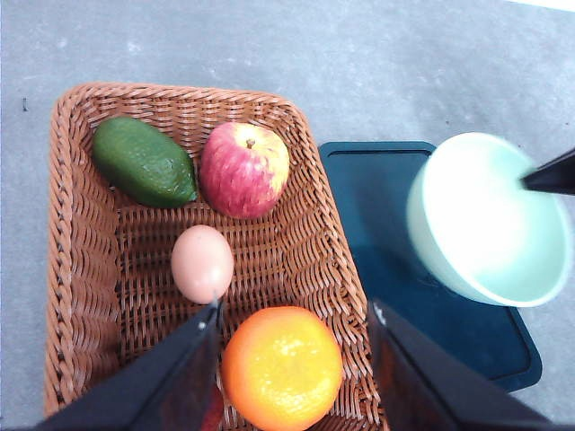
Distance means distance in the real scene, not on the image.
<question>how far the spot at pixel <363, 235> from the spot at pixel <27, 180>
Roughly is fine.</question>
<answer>29 centimetres</answer>
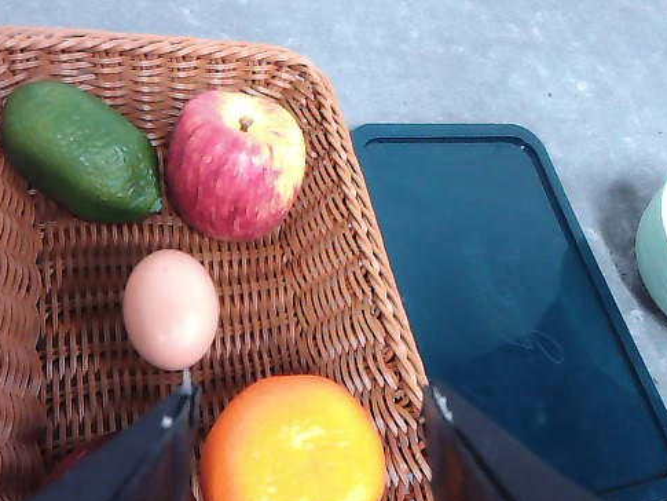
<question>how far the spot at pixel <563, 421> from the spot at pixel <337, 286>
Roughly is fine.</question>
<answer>17 centimetres</answer>
